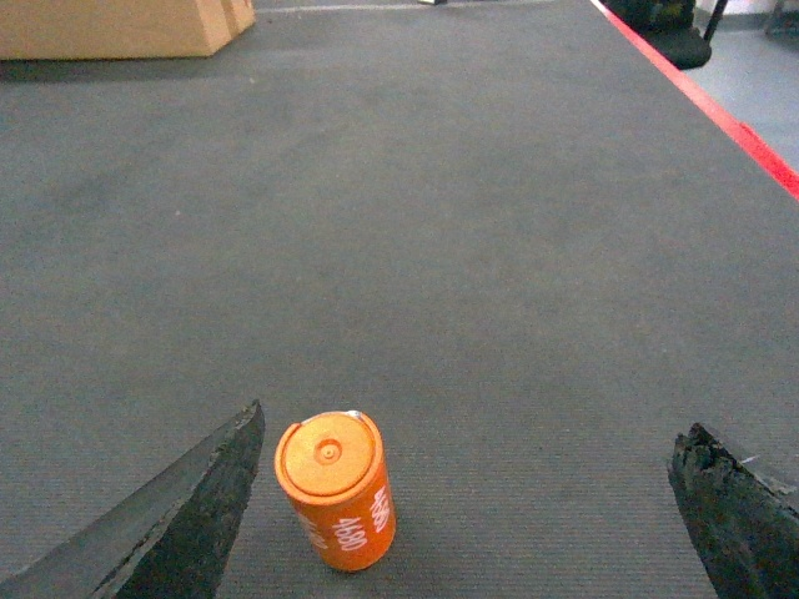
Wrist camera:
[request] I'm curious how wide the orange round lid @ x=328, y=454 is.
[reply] 0.037 m
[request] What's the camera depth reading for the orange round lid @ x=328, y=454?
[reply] 0.205 m
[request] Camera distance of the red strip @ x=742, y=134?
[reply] 0.600 m
